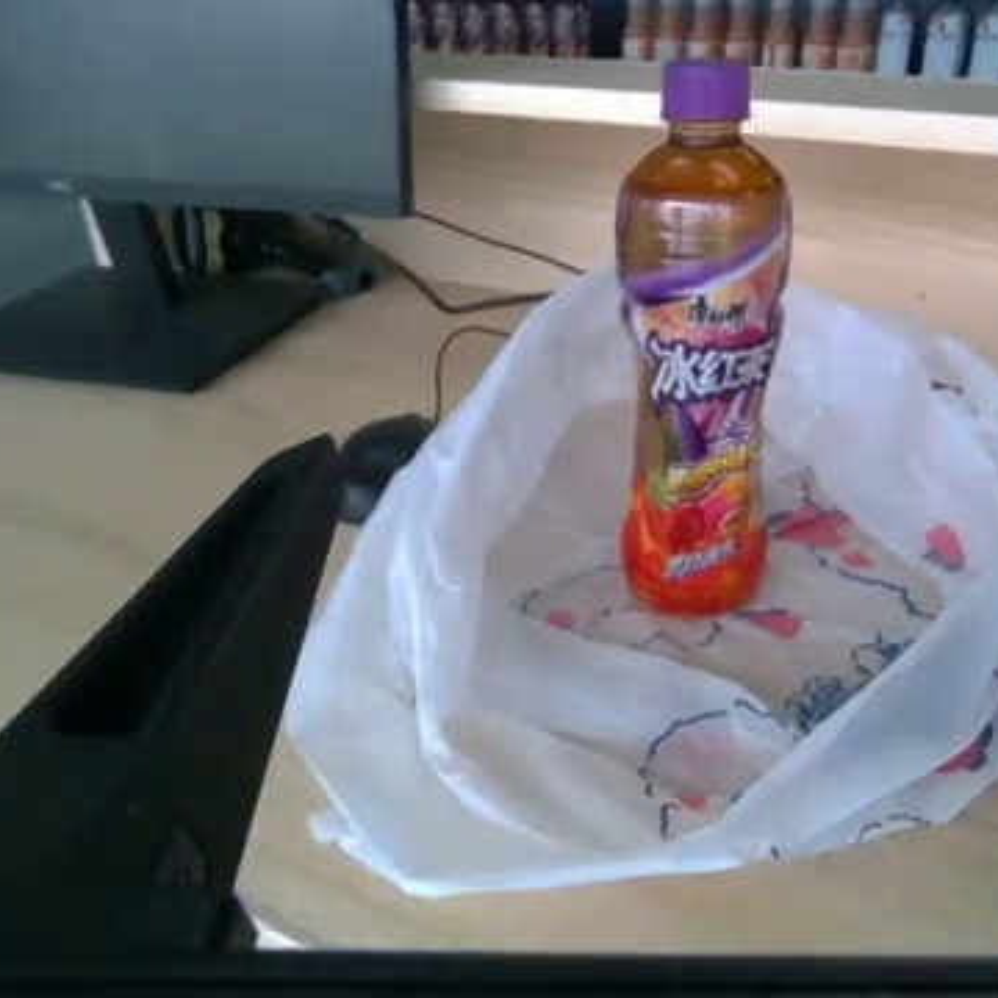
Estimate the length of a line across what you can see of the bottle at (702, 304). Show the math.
Real span ≈ 21.6 cm
Edge pixels: (702, 62), (702, 614)
Span in pixels = 614 − 62 = 552 px
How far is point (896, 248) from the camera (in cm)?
60.3
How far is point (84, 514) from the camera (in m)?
0.49
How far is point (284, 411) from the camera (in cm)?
58.6
